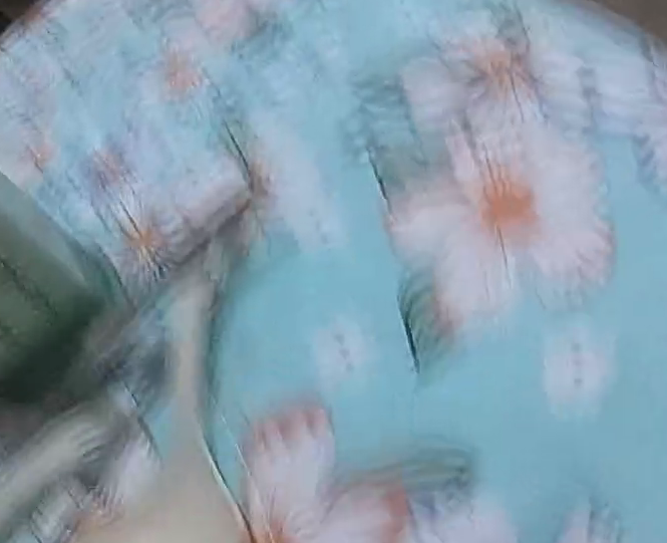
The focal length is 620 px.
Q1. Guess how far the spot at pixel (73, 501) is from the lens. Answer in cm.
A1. Around 17.5 cm

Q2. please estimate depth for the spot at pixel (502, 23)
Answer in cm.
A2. Around 22.7 cm

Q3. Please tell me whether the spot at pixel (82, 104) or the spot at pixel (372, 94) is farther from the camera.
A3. The spot at pixel (82, 104)

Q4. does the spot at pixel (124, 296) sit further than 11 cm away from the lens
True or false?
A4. True

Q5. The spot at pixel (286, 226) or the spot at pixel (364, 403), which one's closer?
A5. The spot at pixel (364, 403)

